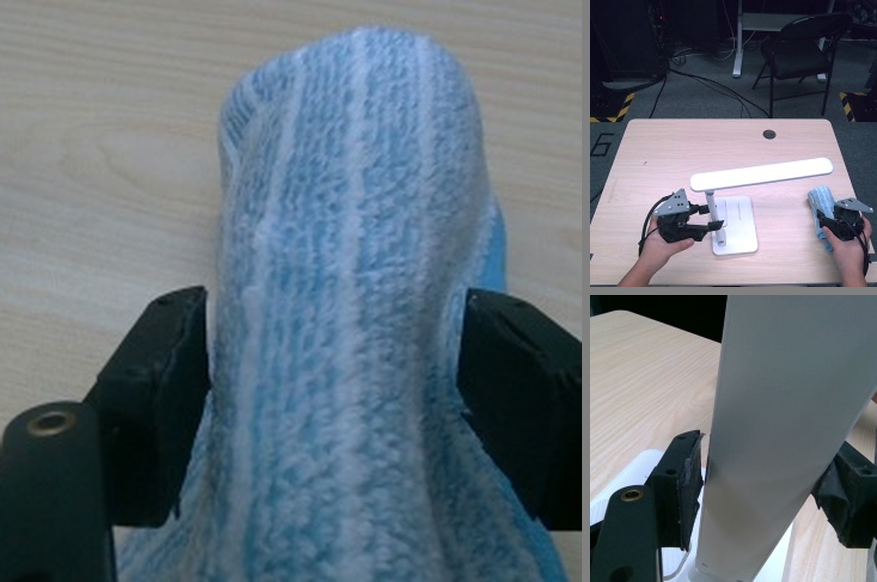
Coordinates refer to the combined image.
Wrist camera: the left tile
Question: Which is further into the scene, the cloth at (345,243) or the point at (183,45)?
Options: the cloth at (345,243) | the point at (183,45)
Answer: the point at (183,45)

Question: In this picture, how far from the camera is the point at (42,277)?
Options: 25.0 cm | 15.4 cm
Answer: 15.4 cm

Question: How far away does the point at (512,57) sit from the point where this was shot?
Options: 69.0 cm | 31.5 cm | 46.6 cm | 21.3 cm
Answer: 21.3 cm

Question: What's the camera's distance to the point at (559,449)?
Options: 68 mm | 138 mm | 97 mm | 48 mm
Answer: 68 mm

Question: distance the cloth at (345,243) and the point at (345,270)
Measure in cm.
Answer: 0.5 cm

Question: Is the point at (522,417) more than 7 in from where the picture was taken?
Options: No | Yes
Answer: No

